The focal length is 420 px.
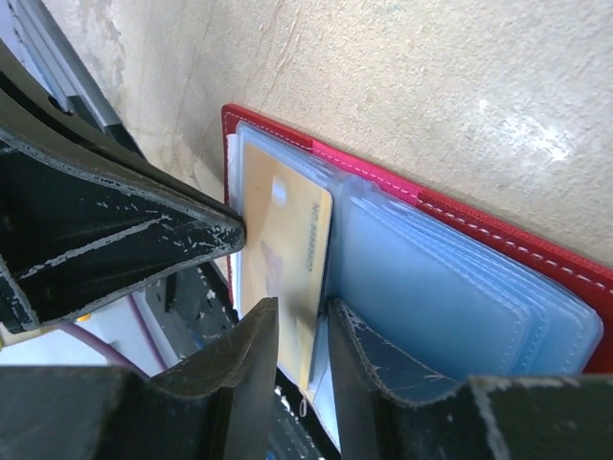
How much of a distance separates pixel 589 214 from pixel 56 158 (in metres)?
0.138

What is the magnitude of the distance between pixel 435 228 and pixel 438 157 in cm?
1.7

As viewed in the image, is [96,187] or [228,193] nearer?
[96,187]

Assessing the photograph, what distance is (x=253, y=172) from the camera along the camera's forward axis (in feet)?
0.518

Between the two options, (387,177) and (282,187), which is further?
(282,187)

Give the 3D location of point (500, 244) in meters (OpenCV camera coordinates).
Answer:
(0.044, 0.003, 0.093)

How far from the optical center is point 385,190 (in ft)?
0.379

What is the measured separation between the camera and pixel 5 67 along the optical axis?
12.9 cm

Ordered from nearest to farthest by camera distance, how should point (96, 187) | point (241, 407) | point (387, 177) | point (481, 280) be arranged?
1. point (241, 407)
2. point (481, 280)
3. point (387, 177)
4. point (96, 187)

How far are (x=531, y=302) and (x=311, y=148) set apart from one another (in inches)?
3.11

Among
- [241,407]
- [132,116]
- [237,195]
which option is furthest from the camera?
[132,116]

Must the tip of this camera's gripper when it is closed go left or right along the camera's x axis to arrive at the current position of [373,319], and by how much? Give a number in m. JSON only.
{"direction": "right", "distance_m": 0.022}

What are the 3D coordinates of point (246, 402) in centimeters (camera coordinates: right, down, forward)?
(-1.0, 2.9, 6.9)

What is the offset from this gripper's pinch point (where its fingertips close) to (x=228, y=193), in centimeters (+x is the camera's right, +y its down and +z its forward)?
(-3.2, -4.4, 3.3)

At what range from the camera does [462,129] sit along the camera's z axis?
9.5cm

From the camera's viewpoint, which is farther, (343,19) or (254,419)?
(343,19)

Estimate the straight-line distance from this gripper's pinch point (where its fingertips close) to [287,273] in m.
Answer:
0.014

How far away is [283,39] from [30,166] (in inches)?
3.46

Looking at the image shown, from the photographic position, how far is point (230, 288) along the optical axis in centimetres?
22.1

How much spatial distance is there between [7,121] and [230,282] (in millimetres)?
125

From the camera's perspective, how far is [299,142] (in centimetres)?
14.0

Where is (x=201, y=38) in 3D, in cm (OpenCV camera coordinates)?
(-4.4, -8.0, 17.4)

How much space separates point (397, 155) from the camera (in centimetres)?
11.2

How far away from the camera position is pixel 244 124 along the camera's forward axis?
16.1 centimetres

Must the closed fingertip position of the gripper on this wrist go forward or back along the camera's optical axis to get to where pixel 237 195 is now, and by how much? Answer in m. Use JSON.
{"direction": "forward", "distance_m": 0.027}

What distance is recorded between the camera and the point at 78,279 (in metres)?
0.153

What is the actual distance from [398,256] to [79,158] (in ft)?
0.336
